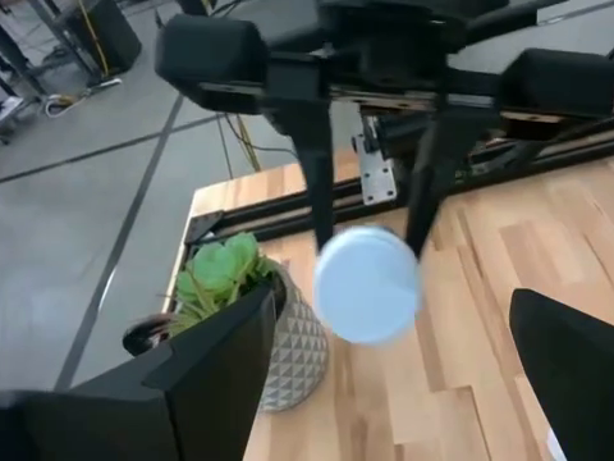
Along the gripper's axis, how far is the held bottle @ (366,284) ahead of the jaws? about 26 mm
Give the lateral move that would center the gripper on the held bottle @ (366,284). left by 7 mm
